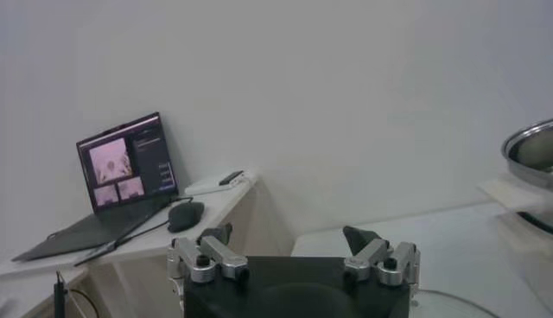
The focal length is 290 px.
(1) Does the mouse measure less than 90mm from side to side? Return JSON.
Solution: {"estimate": true}
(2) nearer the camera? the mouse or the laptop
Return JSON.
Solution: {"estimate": "mouse"}
